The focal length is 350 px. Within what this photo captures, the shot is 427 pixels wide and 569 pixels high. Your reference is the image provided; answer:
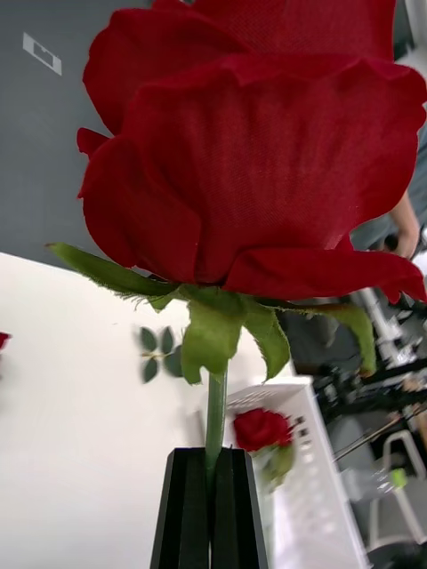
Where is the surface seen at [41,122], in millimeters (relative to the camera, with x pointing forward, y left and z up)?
(1714, 844, 808)

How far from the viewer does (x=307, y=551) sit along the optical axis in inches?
26.43

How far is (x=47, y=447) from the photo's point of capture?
0.399 meters

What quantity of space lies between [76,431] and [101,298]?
0.205 meters

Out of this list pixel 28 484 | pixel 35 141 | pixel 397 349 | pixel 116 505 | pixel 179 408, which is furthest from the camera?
pixel 397 349

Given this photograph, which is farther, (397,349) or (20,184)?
(397,349)

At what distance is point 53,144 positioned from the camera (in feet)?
5.639

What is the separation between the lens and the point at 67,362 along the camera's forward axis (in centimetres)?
46.4

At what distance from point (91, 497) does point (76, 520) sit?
2.7 centimetres

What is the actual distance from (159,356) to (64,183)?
1378 mm

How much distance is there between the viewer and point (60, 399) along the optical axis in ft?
1.424

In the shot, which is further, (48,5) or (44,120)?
(48,5)

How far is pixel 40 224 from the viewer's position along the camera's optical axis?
1.460 metres

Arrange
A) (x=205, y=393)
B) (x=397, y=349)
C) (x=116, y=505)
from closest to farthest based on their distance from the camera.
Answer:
(x=116, y=505), (x=205, y=393), (x=397, y=349)

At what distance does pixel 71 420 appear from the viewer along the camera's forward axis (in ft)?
1.429

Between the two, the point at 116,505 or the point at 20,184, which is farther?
the point at 20,184

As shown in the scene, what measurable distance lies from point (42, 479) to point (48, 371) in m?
0.122

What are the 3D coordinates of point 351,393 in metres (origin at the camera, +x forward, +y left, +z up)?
(1.073, -0.433, -0.337)

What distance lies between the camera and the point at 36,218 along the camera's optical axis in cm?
146.2

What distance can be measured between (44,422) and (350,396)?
0.914m

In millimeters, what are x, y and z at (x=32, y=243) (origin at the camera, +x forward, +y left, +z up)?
(1395, 720, 167)

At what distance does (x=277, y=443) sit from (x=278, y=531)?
0.156m

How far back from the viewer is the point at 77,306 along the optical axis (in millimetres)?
514
